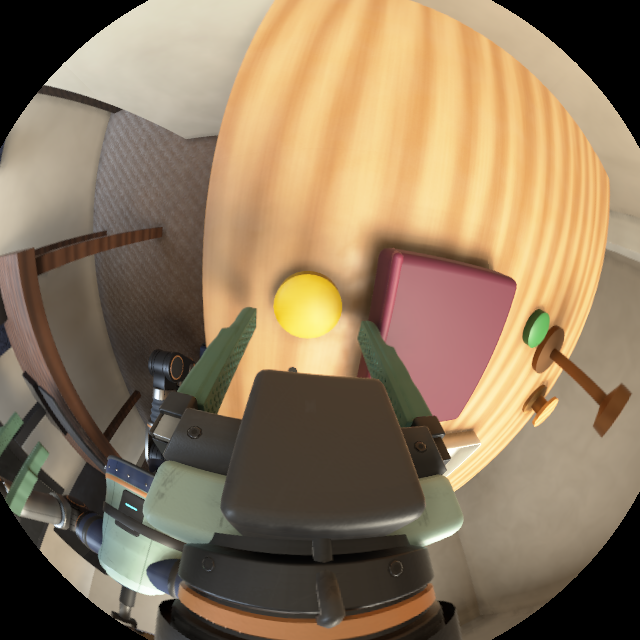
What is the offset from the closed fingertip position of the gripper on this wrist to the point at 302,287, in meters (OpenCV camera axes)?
(-0.005, -0.028, -0.002)

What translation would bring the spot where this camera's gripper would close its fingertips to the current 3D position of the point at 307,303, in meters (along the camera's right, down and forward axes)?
(-0.001, -0.016, 0.003)

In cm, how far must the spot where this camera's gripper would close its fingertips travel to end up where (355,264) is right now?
6.2

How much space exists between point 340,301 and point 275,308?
53 millimetres

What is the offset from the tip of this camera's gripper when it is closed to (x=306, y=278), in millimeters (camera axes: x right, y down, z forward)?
(-1, -35, -4)

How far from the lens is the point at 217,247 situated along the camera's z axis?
0.540 ft

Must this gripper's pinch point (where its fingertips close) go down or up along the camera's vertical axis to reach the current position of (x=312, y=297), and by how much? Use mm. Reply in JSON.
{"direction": "up", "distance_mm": 21}

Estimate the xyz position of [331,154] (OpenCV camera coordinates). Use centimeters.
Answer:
(0.9, -12.8, 13.6)

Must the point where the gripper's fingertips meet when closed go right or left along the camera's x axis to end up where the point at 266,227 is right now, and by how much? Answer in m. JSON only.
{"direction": "left", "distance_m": 0.034}

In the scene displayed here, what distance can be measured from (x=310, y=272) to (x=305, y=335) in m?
0.053

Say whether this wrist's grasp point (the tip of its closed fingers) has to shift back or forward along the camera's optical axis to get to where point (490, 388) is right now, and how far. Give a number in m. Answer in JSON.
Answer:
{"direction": "forward", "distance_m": 0.084}

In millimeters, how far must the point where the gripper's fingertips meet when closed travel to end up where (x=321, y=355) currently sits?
55

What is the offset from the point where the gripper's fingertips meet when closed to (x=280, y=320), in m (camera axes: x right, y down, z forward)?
(-0.024, -0.003, 0.010)

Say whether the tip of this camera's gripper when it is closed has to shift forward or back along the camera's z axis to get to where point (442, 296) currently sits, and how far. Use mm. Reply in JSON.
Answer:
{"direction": "back", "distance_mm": 23}

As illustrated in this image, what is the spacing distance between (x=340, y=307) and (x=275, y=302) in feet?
0.172

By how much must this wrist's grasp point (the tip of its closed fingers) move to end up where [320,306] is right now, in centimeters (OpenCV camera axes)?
(0.9, -1.4, 0.5)

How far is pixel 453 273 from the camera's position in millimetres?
138

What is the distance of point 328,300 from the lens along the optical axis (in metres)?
0.171

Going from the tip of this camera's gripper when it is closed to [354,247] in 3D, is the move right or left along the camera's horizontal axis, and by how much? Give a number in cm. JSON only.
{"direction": "right", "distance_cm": 3.7}

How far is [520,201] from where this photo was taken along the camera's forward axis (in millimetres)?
141
